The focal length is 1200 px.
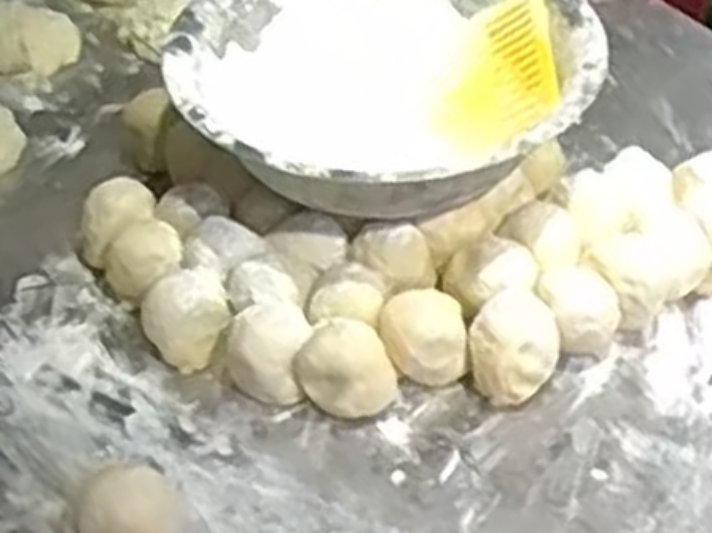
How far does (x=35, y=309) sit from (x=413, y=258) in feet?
0.846

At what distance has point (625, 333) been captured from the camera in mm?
770

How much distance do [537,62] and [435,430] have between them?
261 millimetres

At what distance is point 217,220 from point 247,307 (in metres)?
0.076

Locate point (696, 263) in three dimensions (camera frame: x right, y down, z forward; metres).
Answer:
(0.218, -0.001, 0.785)

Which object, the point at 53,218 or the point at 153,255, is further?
the point at 53,218

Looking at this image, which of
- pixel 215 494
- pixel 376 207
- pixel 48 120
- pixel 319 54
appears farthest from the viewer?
pixel 48 120

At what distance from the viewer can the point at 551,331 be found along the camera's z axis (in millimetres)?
735

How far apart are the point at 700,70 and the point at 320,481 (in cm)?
50.1

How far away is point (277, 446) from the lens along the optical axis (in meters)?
0.719

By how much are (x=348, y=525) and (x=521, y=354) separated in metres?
0.148

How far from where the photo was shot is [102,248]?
0.802m

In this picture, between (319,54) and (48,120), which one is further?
(48,120)

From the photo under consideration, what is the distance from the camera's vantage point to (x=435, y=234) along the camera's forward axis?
0.790 meters

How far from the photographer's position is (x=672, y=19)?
3.530 ft

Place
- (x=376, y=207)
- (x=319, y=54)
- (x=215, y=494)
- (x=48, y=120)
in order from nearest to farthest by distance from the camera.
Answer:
1. (x=215, y=494)
2. (x=376, y=207)
3. (x=319, y=54)
4. (x=48, y=120)

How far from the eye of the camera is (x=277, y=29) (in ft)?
2.899

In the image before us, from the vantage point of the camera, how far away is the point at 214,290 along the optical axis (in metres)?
0.749

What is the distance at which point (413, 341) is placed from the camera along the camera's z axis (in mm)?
720

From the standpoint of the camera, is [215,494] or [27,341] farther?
[27,341]

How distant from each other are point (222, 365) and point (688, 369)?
0.959 feet

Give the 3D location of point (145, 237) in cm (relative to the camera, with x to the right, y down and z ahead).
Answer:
(-13.7, -1.9, 77.5)

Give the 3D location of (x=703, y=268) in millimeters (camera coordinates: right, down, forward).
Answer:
(223, 2, 787)
